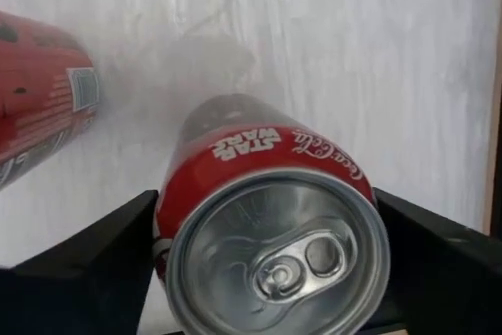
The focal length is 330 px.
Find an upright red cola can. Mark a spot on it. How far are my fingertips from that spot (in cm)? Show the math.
Where the fingertips would meet: pixel (261, 209), depth ≈ 10.9 cm
Upright red cola can: pixel (273, 240), depth ≈ 7.8 cm
Forward = object depth - fingertip depth = 7.8 - 10.9 = -3.1 cm
Right of the fingertips ≈ 0.0 cm
Down from the fingertips ≈ 0.2 cm
Total distance = √(forward² + right² + down²) = √((-3.1)² + 0.0² + 0.2²) = 3.1 cm
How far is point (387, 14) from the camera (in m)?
0.18
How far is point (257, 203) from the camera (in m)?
0.07
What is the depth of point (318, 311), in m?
0.08
